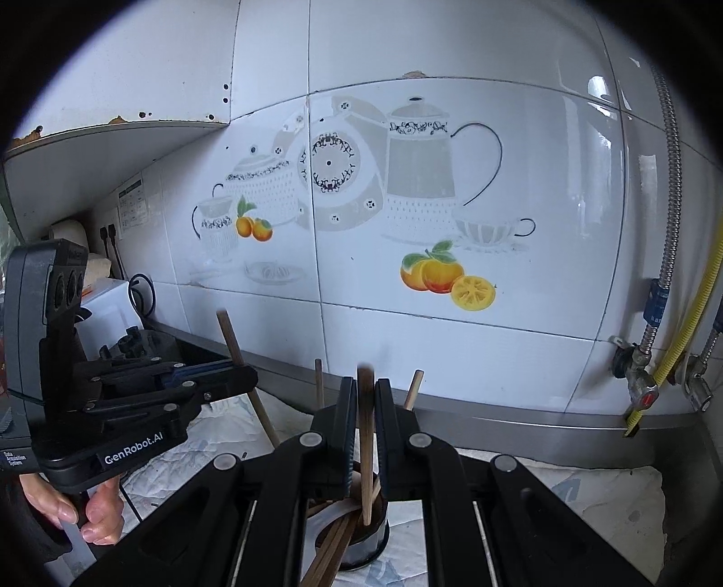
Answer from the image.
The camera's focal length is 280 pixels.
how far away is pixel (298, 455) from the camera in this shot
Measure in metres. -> 0.071
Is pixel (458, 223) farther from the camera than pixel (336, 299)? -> No
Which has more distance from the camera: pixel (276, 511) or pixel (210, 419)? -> pixel (210, 419)
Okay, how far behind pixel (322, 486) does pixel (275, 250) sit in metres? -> 0.266
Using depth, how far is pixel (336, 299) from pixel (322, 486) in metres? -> 0.272
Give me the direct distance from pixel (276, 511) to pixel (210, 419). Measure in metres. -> 0.483
